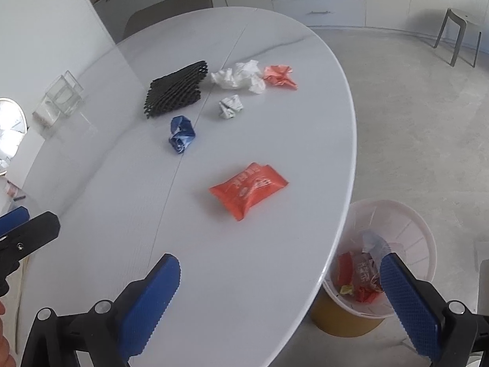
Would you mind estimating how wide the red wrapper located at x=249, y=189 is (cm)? 4.2 cm
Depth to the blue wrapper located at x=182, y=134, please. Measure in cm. 33.7 cm
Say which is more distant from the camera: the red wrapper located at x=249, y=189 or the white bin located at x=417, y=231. the white bin
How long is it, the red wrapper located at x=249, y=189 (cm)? 7.5 cm
